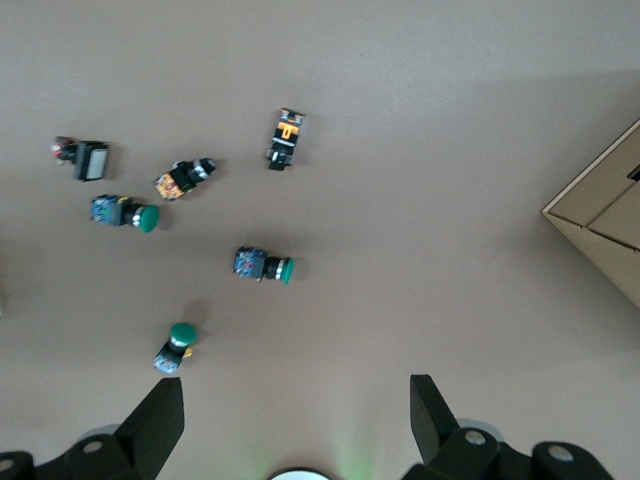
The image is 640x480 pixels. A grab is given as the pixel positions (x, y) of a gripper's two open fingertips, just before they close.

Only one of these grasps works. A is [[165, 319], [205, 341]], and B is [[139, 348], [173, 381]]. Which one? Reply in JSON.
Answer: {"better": "A", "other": "slips"}

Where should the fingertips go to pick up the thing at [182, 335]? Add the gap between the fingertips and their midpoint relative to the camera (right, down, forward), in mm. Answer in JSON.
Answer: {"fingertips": [[164, 321], [189, 366]], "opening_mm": 84, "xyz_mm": [-222, 158, 591]}

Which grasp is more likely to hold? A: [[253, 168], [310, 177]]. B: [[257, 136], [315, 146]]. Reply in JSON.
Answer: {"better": "B", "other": "slips"}

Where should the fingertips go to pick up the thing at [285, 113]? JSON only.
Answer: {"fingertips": [[267, 135], [304, 146]]}

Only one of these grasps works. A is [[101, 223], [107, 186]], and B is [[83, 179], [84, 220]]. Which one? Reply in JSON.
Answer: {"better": "A", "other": "misses"}

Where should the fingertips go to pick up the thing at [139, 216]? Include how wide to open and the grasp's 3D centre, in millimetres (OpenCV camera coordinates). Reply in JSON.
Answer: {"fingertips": [[127, 230], [130, 190]], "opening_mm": 59, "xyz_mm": [-265, -42, 528]}

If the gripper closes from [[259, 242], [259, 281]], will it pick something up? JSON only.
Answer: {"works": true}

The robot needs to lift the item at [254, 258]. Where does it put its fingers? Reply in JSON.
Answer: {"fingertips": [[261, 282], [268, 244]]}

